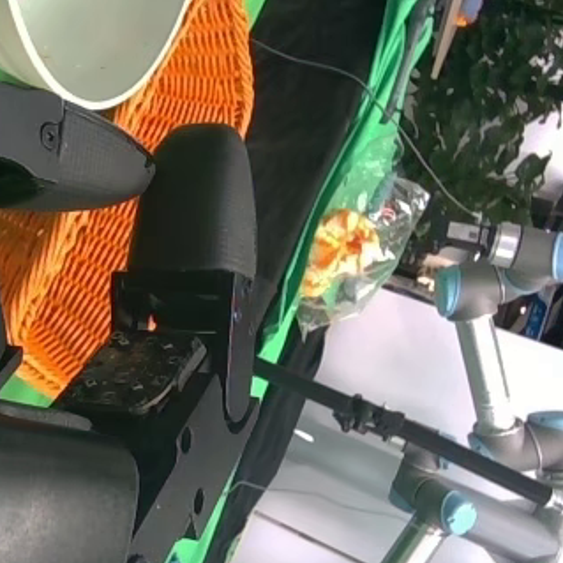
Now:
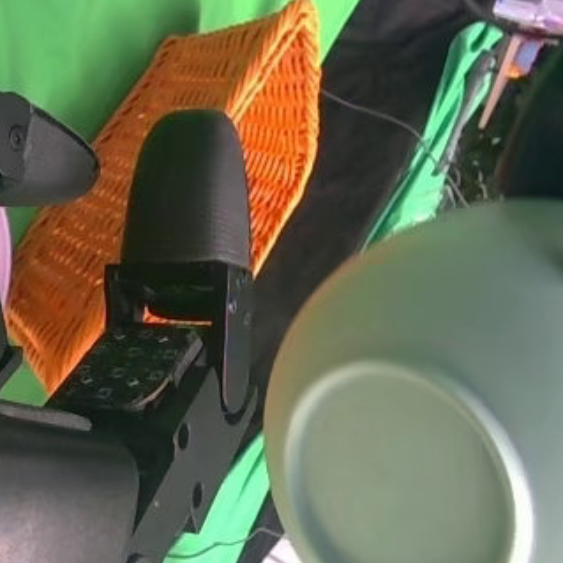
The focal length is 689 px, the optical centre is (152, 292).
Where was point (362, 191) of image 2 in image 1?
[313, 143]
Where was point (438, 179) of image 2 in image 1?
[388, 127]
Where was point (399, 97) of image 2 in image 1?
[343, 48]
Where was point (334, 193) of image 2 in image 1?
[286, 147]
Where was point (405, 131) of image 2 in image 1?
[350, 81]
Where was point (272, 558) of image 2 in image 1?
[258, 514]
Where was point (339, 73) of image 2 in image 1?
[282, 28]
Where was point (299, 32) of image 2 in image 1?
out of view
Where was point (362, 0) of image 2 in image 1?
out of view
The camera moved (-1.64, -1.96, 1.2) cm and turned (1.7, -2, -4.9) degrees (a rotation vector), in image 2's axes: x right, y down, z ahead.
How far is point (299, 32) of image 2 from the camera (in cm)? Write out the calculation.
Match in image 1: out of view, so can't triangulate
Depth ~ 40.4 cm
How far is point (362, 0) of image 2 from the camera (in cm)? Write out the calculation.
Match in image 1: out of view, so can't triangulate
Depth ~ 103.0 cm
